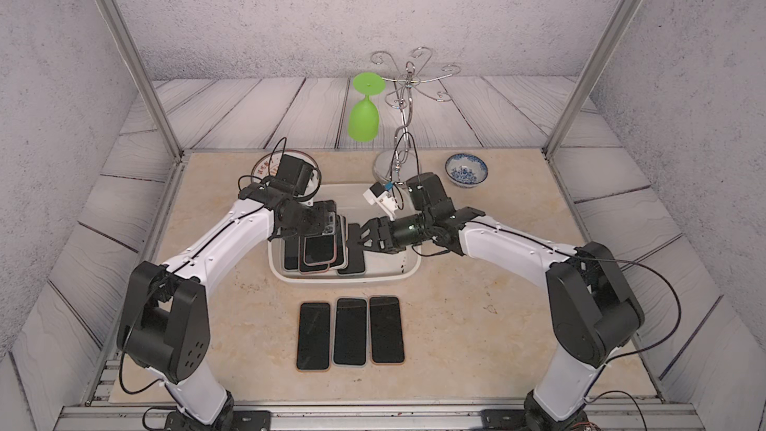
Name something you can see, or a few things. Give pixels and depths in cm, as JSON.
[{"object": "blue white porcelain bowl", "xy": [465, 170], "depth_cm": 116.4}, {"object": "green plastic wine glass", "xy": [362, 118], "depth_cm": 98.8}]
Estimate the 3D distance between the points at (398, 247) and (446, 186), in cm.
40.2
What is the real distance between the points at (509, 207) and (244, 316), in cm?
76.1
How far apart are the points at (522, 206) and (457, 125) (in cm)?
30.4
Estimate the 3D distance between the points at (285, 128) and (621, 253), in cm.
95.4
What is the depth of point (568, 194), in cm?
118.7
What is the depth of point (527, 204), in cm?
111.4
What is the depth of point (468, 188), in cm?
110.1
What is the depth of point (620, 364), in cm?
82.8
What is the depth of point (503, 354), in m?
0.85
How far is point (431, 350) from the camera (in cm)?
85.2
